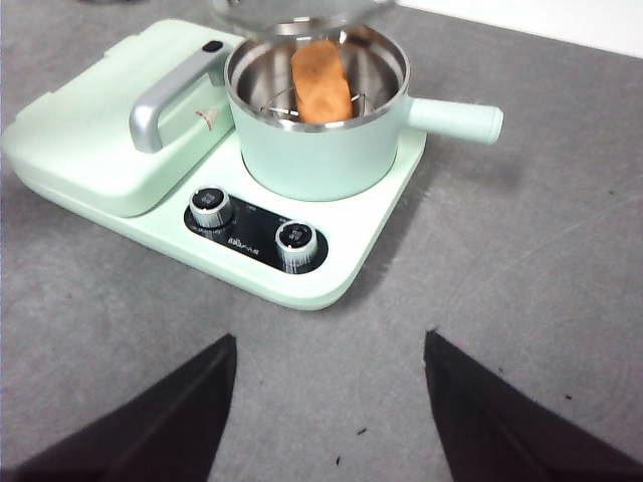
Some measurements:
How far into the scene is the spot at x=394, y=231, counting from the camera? 45.9 centimeters
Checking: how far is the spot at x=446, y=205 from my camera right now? 48.0 centimeters
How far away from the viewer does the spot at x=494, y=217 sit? 46.9 centimeters
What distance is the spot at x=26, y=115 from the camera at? 43.3 centimeters
